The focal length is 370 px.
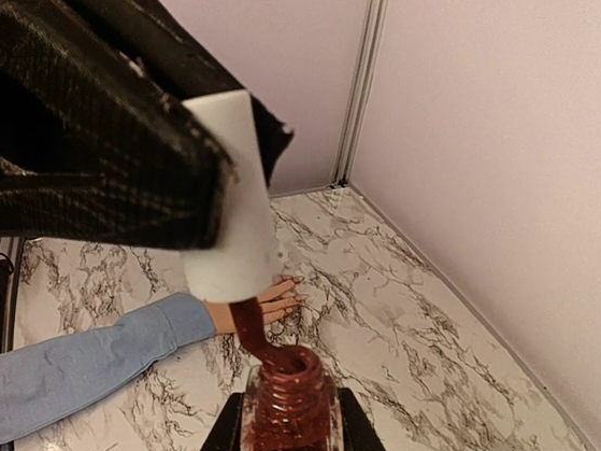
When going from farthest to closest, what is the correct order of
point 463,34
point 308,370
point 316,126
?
point 316,126, point 463,34, point 308,370

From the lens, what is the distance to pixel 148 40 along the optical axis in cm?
5.6

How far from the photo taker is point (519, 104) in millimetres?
477

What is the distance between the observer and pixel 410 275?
0.64 m

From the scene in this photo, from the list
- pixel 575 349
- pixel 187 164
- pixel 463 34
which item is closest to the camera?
pixel 187 164

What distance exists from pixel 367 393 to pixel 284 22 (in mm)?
637

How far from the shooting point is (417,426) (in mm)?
411

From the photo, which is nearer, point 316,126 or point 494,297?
point 494,297

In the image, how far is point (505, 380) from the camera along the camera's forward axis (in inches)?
18.73

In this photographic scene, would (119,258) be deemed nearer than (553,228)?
No

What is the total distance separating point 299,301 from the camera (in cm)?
54.5

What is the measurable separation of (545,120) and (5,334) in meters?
0.84

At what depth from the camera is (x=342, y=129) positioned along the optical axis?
0.84m

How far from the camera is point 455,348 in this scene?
1.704 ft

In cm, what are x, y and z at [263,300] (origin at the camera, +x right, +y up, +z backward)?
(-5.2, -10.8, -52.3)

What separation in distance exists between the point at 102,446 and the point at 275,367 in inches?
15.67

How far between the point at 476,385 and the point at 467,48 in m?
0.53

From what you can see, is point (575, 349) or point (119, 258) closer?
point (575, 349)

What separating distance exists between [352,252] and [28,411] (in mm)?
566

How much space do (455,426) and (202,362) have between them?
344 millimetres

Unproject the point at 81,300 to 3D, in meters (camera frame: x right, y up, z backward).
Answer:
(-0.328, -0.115, -0.483)

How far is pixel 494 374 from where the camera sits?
485 millimetres

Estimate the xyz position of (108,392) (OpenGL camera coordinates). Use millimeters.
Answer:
(-226, -200, -370)
